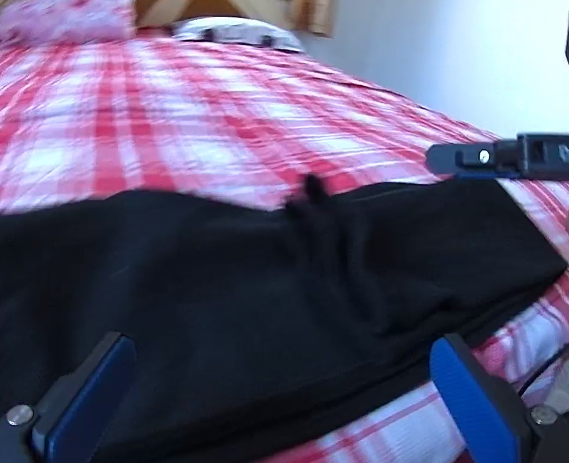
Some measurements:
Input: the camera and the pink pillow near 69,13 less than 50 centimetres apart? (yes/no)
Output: no
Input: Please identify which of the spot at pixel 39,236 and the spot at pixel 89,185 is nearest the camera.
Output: the spot at pixel 39,236
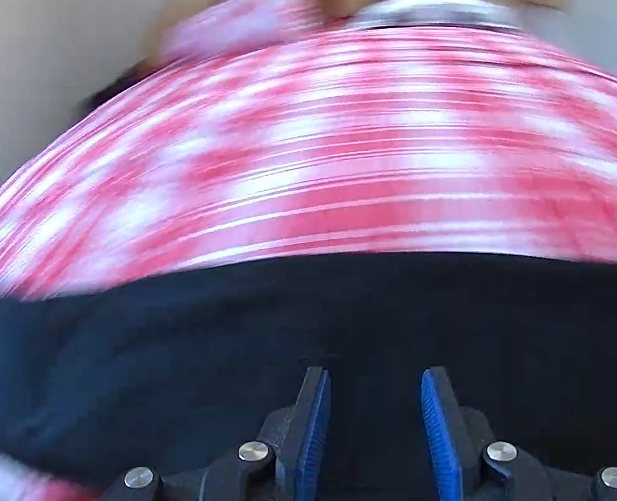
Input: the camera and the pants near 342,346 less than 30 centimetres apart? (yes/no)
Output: yes
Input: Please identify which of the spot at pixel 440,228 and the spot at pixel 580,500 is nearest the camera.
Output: the spot at pixel 580,500
